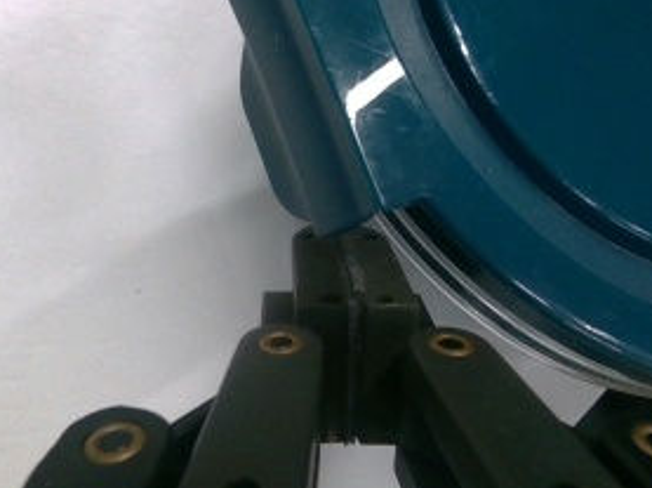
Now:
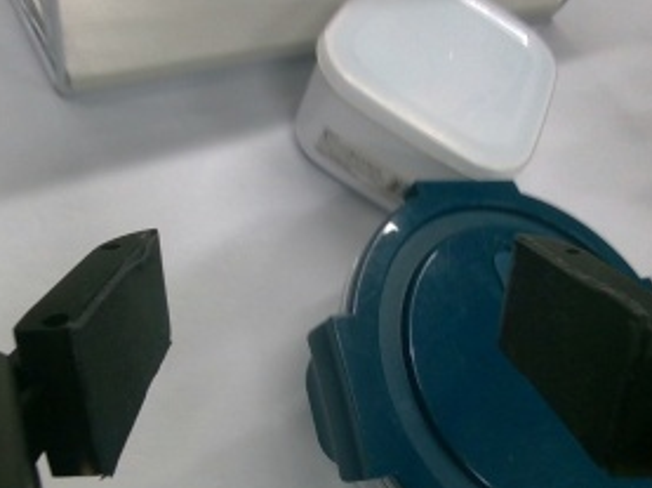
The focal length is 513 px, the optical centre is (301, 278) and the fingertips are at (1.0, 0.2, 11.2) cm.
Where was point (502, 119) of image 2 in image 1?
out of view
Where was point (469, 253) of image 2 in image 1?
out of view
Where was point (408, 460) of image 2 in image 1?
[451, 174]
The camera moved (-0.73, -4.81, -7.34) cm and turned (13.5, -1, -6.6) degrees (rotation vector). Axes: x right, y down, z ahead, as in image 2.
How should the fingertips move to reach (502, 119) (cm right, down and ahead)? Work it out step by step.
Same point in image 1: out of view, so can't triangulate
Depth by eye ≈ 24.1 cm
Right of the camera = (x - centre x) * depth / focal length = (502 - 301) * 24.1 / 513 = 9.4 cm
Down from the camera = (y - centre y) * depth / focal length = (119 - 278) * 24.1 / 513 = -7.5 cm
Offset = (right, down, depth) - fingertips = (9.4, -7.5, 24.1) - (1.0, 0.2, 11.2) = (8.4, -7.7, 12.9) cm
Between the fingers? no
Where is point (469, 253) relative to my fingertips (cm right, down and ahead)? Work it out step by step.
Same point in image 1: out of view, so can't triangulate
Depth by eye ≈ 19.0 cm
Right of the camera = (x - centre x) * depth / focal length = (469 - 301) * 19.0 / 513 = 6.2 cm
Down from the camera = (y - centre y) * depth / focal length = (253 - 278) * 19.0 / 513 = -0.9 cm
Offset = (right, down, depth) - fingertips = (6.2, -0.9, 19.0) - (1.0, 0.2, 11.2) = (5.2, -1.1, 7.8) cm
Between the fingers? no
